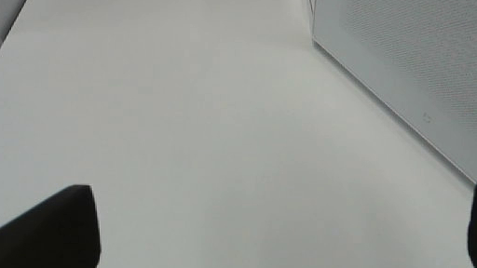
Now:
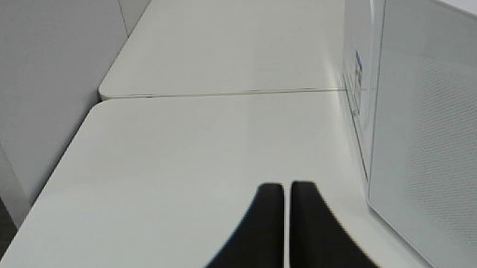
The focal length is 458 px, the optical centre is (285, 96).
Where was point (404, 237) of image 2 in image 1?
[341, 63]
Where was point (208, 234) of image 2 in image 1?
[172, 63]
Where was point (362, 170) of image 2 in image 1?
[310, 15]
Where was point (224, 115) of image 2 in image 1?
out of view
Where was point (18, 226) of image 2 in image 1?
out of view
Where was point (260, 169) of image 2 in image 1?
[218, 13]
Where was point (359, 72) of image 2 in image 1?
out of view
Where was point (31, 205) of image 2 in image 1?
[2, 39]
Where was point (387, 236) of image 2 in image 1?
[326, 64]
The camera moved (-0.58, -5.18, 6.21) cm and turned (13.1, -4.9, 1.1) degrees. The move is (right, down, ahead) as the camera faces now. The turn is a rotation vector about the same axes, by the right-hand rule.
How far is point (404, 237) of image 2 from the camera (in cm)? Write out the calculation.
Same point in image 1: (341, 63)
Lens distortion: small
Corrected for the turn = (341, 63) rotated by (-13.1, 4.9, -1.1) degrees = (383, 167)
Parallax in y = 167 − 237 = -70 px
Pixels from centre = 167 − 96 = 71 px
Depth = (focal length × move down − pixels from centre × move ahead) / parallax = (458 × (-5.18) − 71 × 6.21) / (-70) = (-2372.44 − 440.91) / (-70) = -2813.35 / (-70) = 40.2 cm
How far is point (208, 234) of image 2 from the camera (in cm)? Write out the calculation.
Same point in image 1: (172, 63)
Lens distortion: small
Corrected for the turn = (172, 63) rotated by (-13.1, 4.9, -1.1) degrees = (212, 170)
Parallax in y = 170 − 234 = -64 px
Pixels from centre = 170 − 96 = 74 px
Depth = (focal length × move down − pixels from centre × move ahead) / parallax = (458 × (-5.18) − 74 × 6.21) / (-64) = (-2372.44 − 459.54) / (-64) = -2831.98 / (-64) = 44.2 cm
